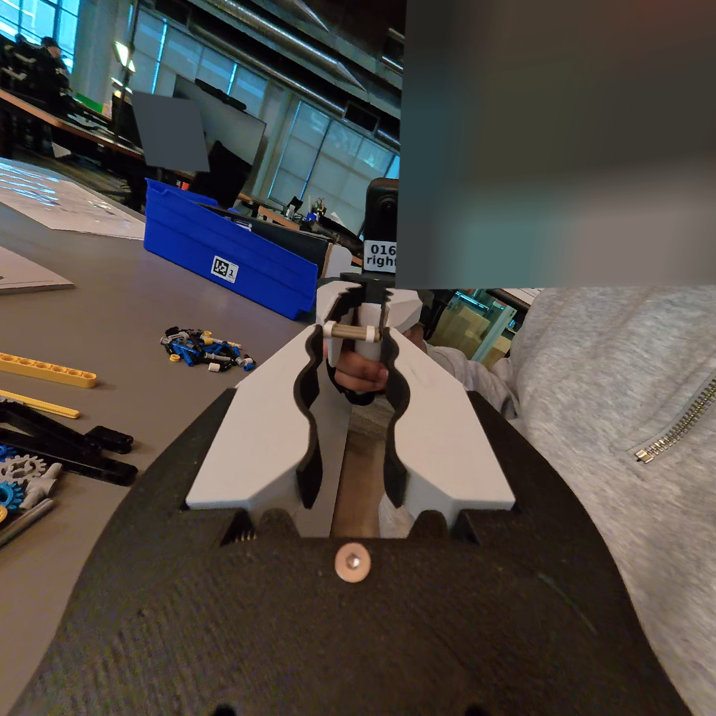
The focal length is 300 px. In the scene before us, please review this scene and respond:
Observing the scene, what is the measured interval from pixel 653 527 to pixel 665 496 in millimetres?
16

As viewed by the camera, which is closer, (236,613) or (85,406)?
(236,613)

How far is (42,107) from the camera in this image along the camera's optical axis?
1638 millimetres

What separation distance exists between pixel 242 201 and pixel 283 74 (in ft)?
9.249

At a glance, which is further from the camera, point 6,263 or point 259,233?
point 259,233

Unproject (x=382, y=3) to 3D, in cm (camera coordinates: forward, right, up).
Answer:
(324.9, 26.8, 383.3)

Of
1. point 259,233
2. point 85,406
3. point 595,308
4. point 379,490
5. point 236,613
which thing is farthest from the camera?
point 259,233

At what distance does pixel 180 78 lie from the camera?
190.27 inches

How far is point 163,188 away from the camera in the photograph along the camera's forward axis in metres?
0.480

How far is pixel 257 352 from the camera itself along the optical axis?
35.4 cm

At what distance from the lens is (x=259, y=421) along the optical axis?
0.082m

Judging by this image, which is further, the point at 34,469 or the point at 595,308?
the point at 595,308

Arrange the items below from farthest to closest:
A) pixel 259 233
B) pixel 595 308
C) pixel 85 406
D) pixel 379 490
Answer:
pixel 259 233
pixel 379 490
pixel 595 308
pixel 85 406

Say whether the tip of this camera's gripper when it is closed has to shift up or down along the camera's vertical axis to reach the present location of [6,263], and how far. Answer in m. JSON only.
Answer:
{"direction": "up", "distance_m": 0.072}

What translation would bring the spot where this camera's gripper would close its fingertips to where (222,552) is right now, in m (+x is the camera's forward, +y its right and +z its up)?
(-0.102, -0.023, -0.048)

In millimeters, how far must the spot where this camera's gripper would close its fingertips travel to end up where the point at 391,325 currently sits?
22

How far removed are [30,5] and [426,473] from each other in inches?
330.49

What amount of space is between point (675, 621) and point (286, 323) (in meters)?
0.465

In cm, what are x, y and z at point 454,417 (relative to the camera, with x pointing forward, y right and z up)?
(8.4, 2.7, -1.7)

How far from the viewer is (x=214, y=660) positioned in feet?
0.132

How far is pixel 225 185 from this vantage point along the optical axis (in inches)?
89.25

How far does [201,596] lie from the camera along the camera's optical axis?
0.046m

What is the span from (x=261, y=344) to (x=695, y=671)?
1.258ft

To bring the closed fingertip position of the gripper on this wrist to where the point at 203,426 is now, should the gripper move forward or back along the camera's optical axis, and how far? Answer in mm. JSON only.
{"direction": "back", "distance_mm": 72}

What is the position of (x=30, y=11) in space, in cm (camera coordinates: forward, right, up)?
(447.3, -487.3, 515.6)

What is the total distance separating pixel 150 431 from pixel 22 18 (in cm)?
819.5

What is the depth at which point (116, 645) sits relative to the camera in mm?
42
